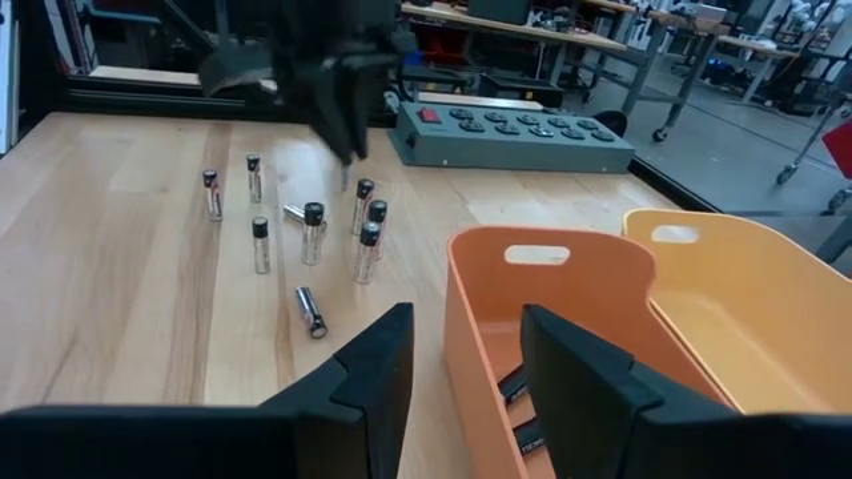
Input: If the screen darkens row by row starting at the bottom, which of the silver-and-black battery seen at (370,230) or the grey power strip seen at (445,135) goes dark first?
A. the silver-and-black battery B. the grey power strip
Output: A. the silver-and-black battery
Input: Where would you grab the orange bin seen at (590,286), its right or left side, to pull it in toward the middle of the image?
A. right B. left
Output: B. left
